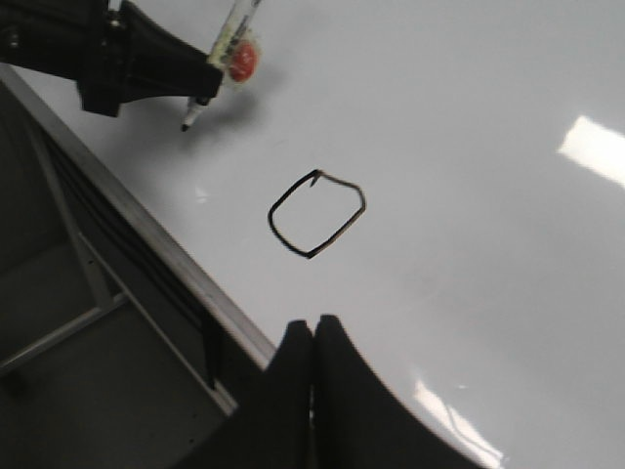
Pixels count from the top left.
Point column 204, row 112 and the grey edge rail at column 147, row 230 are 11.8 cm apart.
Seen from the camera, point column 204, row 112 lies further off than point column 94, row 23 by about 15.6 cm.
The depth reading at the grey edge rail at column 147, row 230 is 42.9 cm.
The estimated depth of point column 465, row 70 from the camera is 34.7 cm.
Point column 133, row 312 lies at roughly 120.6 cm from the camera.
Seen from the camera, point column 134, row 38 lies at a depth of 29.3 cm.
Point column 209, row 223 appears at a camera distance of 41.3 cm.
